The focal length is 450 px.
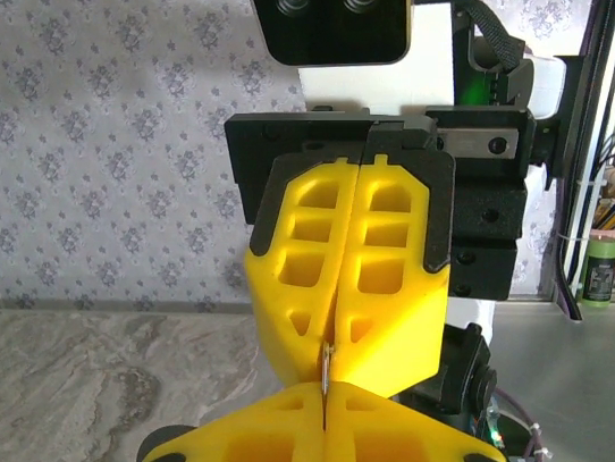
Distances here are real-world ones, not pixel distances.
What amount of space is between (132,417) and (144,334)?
173mm

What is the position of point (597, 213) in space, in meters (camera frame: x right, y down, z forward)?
(0.454, -0.027, 0.683)

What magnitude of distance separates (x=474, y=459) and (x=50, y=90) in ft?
2.62

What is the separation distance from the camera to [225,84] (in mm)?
669

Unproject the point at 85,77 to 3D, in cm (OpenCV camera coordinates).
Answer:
(-33.6, -23.2, 68.2)

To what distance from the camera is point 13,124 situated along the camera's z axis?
2.352ft

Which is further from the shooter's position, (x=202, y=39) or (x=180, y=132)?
(x=180, y=132)

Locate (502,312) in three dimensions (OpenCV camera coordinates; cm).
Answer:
(31.0, 13.0, 69.8)

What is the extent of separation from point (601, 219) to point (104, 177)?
80.5 centimetres

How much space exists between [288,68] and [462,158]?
21.73 inches

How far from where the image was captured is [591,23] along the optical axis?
587 mm

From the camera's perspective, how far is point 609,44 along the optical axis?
1.883 ft

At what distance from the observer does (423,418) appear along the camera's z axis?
0.237 ft

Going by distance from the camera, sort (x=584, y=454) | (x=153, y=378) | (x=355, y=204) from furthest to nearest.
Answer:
(x=153, y=378) → (x=584, y=454) → (x=355, y=204)

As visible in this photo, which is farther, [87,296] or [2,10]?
[87,296]

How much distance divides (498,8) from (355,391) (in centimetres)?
66.1

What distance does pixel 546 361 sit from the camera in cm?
58.1

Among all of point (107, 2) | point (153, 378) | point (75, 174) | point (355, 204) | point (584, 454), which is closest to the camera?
point (355, 204)

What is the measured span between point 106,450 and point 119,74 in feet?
1.70

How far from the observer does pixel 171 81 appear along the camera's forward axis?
2.210ft

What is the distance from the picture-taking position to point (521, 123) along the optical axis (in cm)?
13.9

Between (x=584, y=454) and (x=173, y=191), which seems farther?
(x=173, y=191)

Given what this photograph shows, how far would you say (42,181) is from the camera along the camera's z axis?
0.75 meters
